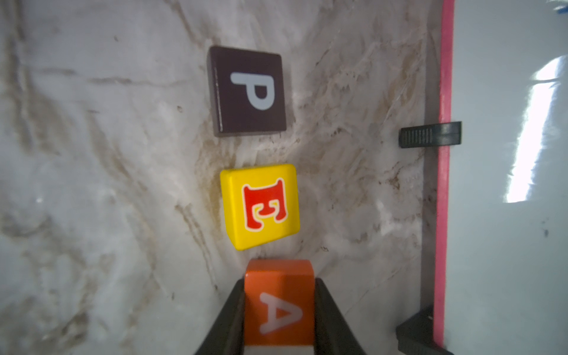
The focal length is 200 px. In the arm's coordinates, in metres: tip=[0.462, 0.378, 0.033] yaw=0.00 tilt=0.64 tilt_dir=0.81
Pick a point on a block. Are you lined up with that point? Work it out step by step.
Block: pixel (280, 310)
Going straight down, the gripper lands at: (281, 290)
Gap right in the picture ≈ -0.006 m
Gap up in the picture ≈ -0.002 m
Picture right, in the arm's axes = (cos(yaw), sin(yaw)) = (cos(0.00), sin(0.00)) = (1.000, 0.000)
Picture up, in the arm's axes = (-sin(yaw), cos(yaw)) = (0.000, 1.000)
Move = gap right * picture right + gap up * picture up = -0.006 * (1.000, 0.000) + (-0.002) * (0.000, 1.000) = (-0.006, -0.002) m
New position = tip + move = (0.462, 0.378) + (-0.006, -0.002) = (0.456, 0.376) m
Length of the move = sqrt((-0.006)^2 + (-0.002)^2) = 0.006 m
Lined up (within 0.02 m)? 0.006 < 0.02, so yes
